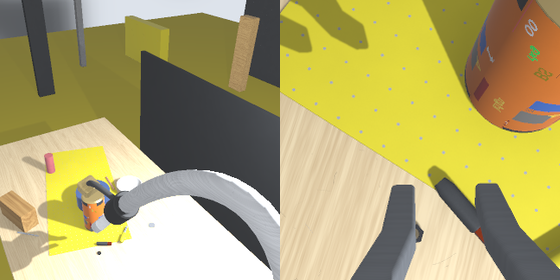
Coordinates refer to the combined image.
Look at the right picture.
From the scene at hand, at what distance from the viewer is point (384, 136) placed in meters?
0.25

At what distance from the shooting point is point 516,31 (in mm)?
168

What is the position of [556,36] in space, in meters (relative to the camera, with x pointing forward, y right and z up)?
(0.150, 0.046, 0.035)

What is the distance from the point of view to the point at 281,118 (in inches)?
9.90

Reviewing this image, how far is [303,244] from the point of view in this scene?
0.24 m

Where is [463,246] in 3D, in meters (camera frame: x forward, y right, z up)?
(0.244, 0.024, -0.059)

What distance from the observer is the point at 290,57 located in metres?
0.26

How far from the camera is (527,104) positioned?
208mm

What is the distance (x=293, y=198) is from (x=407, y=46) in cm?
11.0

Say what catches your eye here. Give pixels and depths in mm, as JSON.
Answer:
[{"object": "plug", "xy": [460, 206], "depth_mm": 236}, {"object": "nut", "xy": [420, 233], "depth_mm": 239}]

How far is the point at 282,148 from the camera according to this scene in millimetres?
248

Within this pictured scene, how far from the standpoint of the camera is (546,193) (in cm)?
25.3
